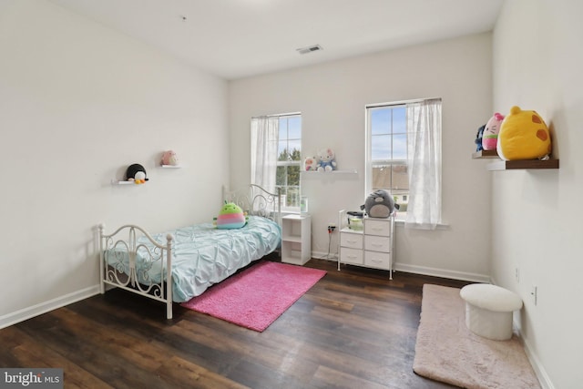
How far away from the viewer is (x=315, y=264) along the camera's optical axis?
3.79 meters

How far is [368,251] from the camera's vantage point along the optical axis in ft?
11.1

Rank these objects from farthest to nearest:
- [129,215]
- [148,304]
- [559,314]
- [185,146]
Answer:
[185,146] > [129,215] > [148,304] > [559,314]

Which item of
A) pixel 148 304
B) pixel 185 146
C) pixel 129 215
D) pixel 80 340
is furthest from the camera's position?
pixel 185 146

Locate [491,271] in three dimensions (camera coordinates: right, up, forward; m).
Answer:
(2.14, -0.82, 3.09)

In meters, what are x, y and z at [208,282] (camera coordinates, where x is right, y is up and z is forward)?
(-0.79, -0.84, 2.73)

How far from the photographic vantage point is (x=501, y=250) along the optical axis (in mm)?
2670

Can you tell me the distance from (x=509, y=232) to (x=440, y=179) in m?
1.03

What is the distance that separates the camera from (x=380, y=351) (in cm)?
195

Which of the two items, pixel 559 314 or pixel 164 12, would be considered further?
pixel 164 12

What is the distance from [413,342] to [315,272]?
1518mm

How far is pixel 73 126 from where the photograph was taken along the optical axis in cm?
269

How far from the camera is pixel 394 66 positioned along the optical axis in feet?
11.5

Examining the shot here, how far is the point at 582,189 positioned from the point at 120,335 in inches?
114

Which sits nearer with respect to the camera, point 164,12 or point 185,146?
point 164,12

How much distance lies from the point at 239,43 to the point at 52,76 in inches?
72.8

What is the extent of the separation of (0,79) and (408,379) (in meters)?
3.58

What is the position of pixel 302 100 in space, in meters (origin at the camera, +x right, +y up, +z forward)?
(0.16, 1.33, 4.08)

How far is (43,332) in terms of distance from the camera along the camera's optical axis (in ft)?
7.16

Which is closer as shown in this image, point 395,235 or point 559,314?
point 559,314

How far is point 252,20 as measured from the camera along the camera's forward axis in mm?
2867

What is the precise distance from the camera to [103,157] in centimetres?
293

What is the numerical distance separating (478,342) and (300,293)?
1493 mm
